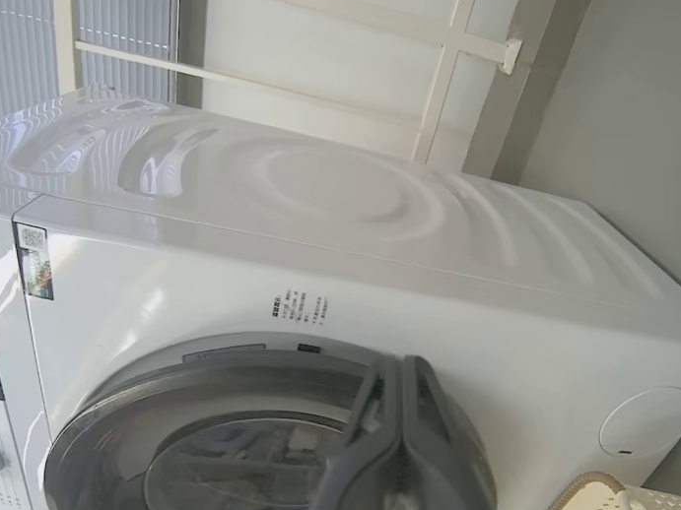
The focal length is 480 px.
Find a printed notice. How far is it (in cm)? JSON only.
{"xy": [302, 307], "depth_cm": 39.7}
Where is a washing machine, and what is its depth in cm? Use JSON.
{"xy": [166, 263], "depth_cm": 37.0}
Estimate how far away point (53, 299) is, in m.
0.38
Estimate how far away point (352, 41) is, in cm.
104.0
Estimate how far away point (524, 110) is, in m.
1.01
